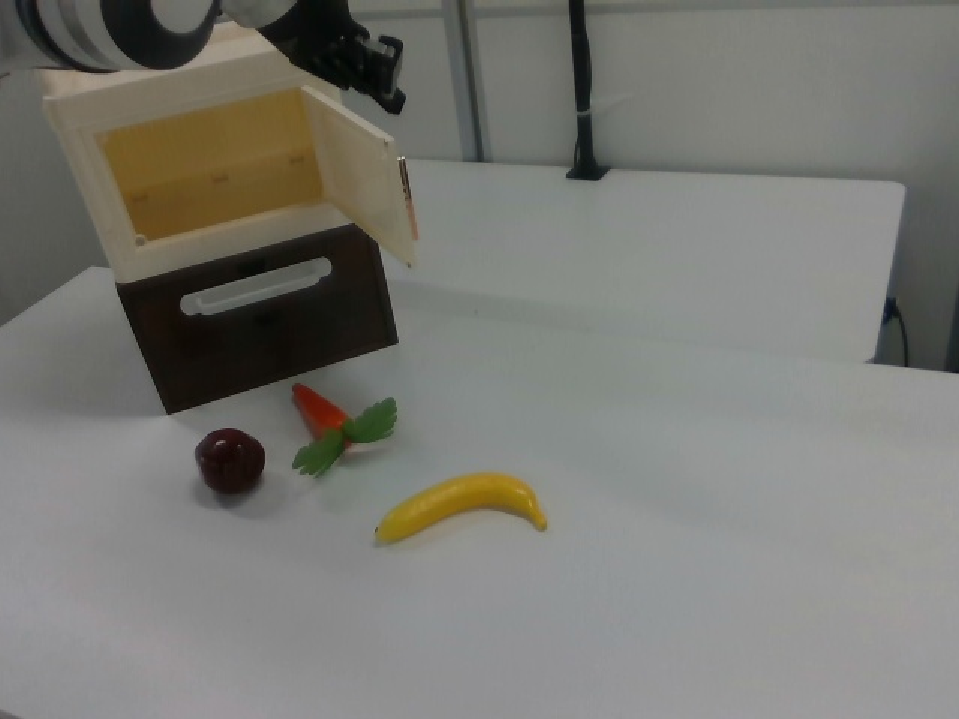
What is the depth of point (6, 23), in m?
0.656
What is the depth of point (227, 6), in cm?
71.6
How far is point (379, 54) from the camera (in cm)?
79.7
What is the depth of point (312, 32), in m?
0.757
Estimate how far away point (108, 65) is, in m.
0.658
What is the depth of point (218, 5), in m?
0.654
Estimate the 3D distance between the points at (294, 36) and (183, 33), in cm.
13.9
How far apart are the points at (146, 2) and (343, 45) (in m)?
0.213
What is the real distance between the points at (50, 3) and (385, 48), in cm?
27.1
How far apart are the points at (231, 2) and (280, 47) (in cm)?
6.8
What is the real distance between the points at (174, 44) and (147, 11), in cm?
2.9
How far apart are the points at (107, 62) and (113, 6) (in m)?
0.058
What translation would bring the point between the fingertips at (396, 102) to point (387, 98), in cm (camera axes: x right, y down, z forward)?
-0.7, 0.2, -2.2
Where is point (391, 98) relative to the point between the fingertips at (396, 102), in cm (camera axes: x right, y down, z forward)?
-0.2, 0.3, -2.5
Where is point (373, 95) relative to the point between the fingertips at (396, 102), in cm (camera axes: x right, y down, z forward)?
-1.9, 0.0, -2.6
